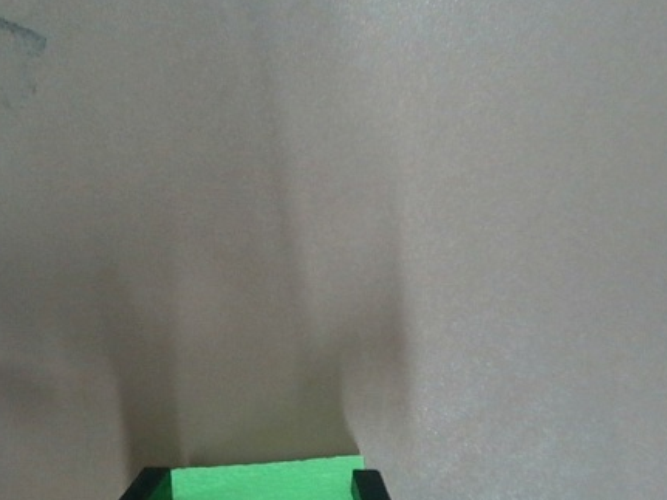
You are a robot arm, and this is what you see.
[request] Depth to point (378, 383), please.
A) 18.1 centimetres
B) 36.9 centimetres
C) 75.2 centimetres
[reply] A
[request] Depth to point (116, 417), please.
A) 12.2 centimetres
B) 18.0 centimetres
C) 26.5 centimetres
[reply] B
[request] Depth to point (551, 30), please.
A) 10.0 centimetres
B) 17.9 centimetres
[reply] B
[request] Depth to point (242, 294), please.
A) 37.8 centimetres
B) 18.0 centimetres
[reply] B
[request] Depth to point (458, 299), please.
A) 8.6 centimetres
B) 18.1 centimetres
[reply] B
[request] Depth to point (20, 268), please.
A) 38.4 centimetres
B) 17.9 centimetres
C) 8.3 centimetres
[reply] B
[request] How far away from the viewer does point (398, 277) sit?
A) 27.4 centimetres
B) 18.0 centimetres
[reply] B
